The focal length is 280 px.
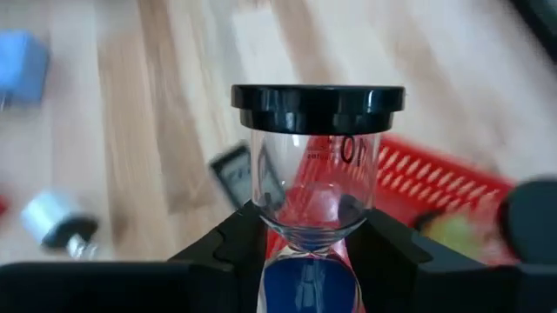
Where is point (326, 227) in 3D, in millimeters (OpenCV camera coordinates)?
(13, 18, 74)

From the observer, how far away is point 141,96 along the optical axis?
0.832ft

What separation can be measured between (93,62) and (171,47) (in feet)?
0.244

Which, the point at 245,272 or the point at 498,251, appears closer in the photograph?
the point at 245,272

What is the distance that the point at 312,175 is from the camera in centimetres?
7.1

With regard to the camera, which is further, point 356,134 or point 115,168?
point 115,168

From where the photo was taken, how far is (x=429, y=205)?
0.209 meters

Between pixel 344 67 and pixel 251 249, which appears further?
pixel 344 67

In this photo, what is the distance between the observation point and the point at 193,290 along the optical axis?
0.038 meters

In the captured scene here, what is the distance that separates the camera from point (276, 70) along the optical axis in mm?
261

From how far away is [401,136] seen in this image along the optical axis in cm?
23.6

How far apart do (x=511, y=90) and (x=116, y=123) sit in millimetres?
350

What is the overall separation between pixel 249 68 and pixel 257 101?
0.681ft

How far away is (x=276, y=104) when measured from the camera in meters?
0.065

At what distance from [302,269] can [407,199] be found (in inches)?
6.48

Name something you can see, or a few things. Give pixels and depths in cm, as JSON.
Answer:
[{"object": "small hourglass", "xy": [314, 165], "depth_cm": 7.0}]

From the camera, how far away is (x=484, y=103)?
24.6 cm

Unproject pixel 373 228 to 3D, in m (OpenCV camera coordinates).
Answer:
(0.026, 0.019, 0.077)
